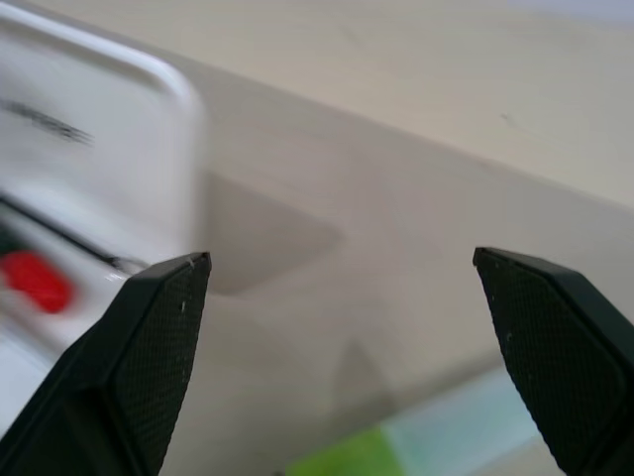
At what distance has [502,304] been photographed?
0.089m

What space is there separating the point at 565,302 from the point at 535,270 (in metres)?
0.011

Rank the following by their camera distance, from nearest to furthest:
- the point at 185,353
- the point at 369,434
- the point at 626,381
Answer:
the point at 626,381 < the point at 185,353 < the point at 369,434

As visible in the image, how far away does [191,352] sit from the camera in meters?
0.087

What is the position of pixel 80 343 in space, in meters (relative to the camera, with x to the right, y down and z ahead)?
(-0.037, 0.017, 0.061)

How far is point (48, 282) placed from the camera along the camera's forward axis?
18.3cm

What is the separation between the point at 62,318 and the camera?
0.567 ft

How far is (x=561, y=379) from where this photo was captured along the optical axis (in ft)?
0.225

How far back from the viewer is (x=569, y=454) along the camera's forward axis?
6.6 cm

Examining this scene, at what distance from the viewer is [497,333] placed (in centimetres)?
9.0

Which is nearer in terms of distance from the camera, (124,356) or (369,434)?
(124,356)

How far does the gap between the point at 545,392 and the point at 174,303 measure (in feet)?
0.241

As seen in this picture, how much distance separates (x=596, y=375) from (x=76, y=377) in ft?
0.263

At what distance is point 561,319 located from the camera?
2.68 inches

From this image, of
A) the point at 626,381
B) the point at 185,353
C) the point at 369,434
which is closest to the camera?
the point at 626,381

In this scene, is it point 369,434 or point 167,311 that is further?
point 369,434

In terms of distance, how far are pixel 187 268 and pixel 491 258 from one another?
72mm

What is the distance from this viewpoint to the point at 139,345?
6.2cm

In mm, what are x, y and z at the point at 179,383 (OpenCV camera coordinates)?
(-27, 30, 79)

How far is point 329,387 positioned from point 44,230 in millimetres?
170

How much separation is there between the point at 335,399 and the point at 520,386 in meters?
0.091

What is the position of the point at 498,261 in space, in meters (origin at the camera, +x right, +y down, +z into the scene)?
(0.044, 0.006, 0.091)
